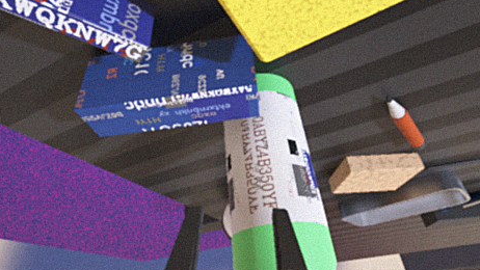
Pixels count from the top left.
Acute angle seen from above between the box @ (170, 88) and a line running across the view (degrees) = 6
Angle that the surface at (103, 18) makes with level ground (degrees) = 90
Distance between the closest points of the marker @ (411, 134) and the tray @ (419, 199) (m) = 0.112
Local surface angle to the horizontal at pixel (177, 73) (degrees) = 90
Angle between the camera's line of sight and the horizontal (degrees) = 31
